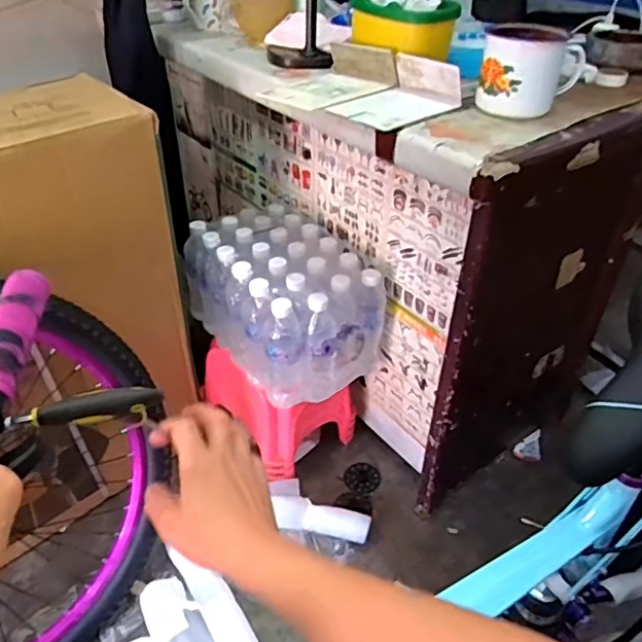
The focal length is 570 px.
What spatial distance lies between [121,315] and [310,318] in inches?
13.12

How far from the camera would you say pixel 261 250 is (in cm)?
103.6

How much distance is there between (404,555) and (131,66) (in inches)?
41.01

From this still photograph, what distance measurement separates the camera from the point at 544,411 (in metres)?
1.276

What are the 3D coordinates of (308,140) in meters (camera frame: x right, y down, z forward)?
(-0.024, -0.339, 1.076)

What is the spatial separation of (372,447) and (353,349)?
0.342 m

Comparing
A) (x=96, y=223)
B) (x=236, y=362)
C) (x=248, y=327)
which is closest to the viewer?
(x=96, y=223)

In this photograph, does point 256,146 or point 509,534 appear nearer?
point 509,534

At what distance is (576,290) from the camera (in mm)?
1115

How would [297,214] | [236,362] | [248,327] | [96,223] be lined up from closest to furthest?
[96,223] < [248,327] < [236,362] < [297,214]

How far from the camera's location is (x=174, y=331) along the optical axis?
3.517 feet

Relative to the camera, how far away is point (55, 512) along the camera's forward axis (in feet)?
3.386

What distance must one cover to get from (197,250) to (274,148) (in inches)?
10.82

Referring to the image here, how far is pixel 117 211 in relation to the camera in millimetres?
889

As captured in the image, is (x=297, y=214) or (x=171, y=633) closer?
(x=171, y=633)

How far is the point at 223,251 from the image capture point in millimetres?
1023

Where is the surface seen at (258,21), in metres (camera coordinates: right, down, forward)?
(-0.110, -0.529, 1.010)

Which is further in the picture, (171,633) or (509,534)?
(509,534)

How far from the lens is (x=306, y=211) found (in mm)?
1179

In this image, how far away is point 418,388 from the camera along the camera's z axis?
1085 mm

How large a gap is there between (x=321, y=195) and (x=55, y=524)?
77.6 centimetres

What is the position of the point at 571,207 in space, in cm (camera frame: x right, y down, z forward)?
(42.5, -19.3, 97.0)

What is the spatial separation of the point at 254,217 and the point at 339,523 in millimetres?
605
